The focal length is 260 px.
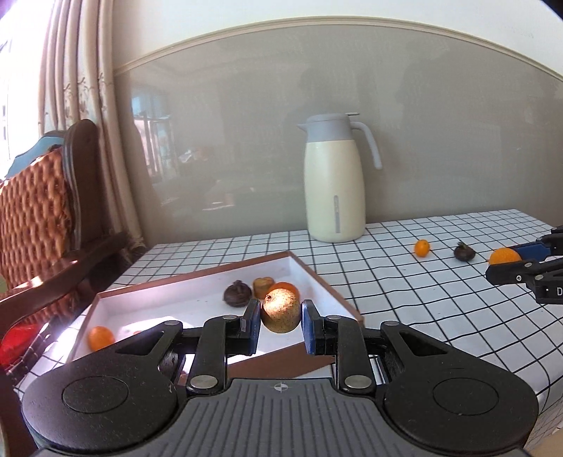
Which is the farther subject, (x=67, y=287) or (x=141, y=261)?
(x=141, y=261)

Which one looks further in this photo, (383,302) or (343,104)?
(343,104)

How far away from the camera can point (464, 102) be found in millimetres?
543

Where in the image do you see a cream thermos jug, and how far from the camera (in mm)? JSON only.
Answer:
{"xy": [334, 179], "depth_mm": 516}

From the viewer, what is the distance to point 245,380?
0.203 feet

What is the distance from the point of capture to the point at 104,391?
48mm

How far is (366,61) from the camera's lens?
536 millimetres

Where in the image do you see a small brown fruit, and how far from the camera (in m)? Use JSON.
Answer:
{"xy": [263, 283], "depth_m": 0.387}

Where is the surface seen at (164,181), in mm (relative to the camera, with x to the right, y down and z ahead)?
(-328, -174, 672)

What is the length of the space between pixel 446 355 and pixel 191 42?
80.0 centimetres

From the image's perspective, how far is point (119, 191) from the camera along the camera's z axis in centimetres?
63.3

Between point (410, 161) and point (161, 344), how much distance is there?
2.341ft

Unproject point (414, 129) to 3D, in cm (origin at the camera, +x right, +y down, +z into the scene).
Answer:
(35.3, -30.4, 59.0)

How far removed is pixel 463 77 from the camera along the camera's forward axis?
1.685 feet

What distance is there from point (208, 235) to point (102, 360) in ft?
2.231

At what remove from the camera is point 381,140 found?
1.999ft

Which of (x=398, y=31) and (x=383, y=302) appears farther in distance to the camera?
(x=398, y=31)

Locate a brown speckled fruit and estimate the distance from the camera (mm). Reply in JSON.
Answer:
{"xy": [280, 310], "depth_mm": 137}

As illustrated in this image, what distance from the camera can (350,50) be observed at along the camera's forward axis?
0.528m

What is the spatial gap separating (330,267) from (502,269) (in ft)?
1.042

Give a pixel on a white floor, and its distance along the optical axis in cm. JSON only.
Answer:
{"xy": [197, 298], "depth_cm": 39.9}

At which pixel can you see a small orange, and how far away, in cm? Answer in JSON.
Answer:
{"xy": [101, 338], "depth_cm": 26.8}

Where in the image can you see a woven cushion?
(38, 211)
